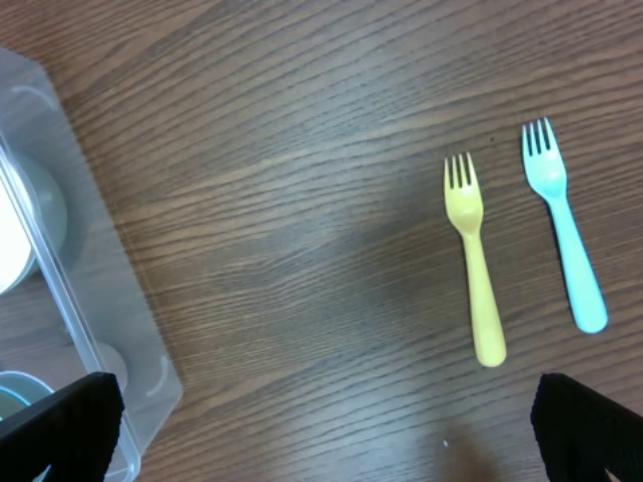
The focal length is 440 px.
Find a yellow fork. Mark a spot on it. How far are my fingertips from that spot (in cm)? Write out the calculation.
Where the fingertips would meet: at (319, 398), depth ≈ 9.5 cm
Yellow fork: at (462, 194), depth ≈ 30.9 cm
Ahead = object depth − fingertip depth = 30.9 − 9.5 = 21.4 cm
Right of the fingertips ≈ 10.2 cm
Down from the fingertips ≈ -6.6 cm
Straight-line distance = √(ahead² + right² + down²) = √(21.4² + 10.2² + (-6.6)²) = 24.6 cm
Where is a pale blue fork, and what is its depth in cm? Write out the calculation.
Location: (543, 158)
Edge pixels: (531, 122), (593, 332)
Apparent size = √((593 − 531)² + (332 − 122)²) = 219 px
Real size ≈ 15.7 cm
Depth = focal length × real size / apparent size = 440 × 15.7 / 219 = 31.5 cm
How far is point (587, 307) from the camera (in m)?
0.308
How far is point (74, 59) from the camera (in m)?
0.335
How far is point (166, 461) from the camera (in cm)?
38.0
